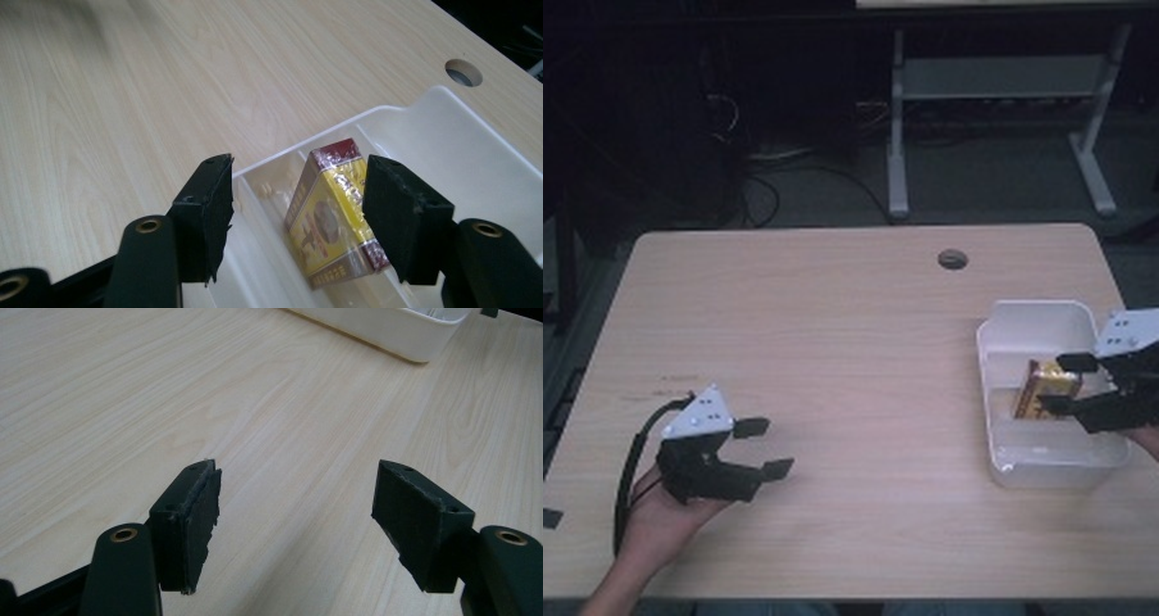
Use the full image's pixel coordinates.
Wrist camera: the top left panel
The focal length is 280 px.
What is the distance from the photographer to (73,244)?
0.218 m

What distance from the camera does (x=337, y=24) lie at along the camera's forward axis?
0.382 metres

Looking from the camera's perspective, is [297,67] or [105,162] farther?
[297,67]

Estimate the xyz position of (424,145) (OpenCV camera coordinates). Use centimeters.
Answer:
(13.5, -0.7, 24.5)

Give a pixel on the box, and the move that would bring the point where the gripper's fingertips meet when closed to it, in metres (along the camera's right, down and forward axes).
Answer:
(330, 212), offset (0.020, 0.023, 0.026)

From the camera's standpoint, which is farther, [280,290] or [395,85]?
[395,85]

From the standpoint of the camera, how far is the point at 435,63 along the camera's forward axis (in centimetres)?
36.2

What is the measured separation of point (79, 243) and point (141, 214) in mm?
49

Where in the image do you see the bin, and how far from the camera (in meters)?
[447,140], 0.224 meters

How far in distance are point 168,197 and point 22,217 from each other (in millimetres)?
114

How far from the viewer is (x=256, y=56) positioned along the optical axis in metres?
0.338

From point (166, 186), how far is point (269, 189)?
91mm

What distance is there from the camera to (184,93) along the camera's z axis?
0.301 meters

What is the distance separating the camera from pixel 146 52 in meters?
0.325

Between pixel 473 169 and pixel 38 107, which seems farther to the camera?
pixel 38 107

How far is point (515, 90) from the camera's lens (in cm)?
35.2

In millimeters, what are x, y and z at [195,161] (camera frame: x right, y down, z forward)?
(-71, 7, 262)

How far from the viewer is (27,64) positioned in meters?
0.299

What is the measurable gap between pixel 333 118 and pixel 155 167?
7.34 inches
